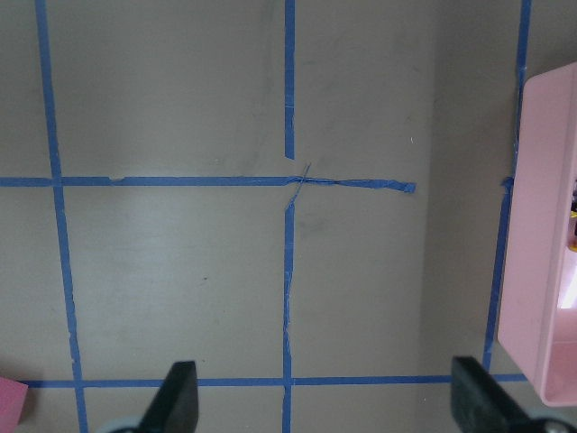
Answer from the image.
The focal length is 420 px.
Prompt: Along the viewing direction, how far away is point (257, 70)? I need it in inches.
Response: Roughly 16.5 inches from the viewpoint.

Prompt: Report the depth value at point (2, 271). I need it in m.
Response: The camera is 0.452 meters from point (2, 271).

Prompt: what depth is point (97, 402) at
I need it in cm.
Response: Maybe 48.7 centimeters.

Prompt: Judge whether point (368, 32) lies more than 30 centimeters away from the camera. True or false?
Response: True

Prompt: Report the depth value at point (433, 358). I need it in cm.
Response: Approximately 49.0 centimeters.

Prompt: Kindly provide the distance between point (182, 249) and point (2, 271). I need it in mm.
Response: About 197 millimeters.

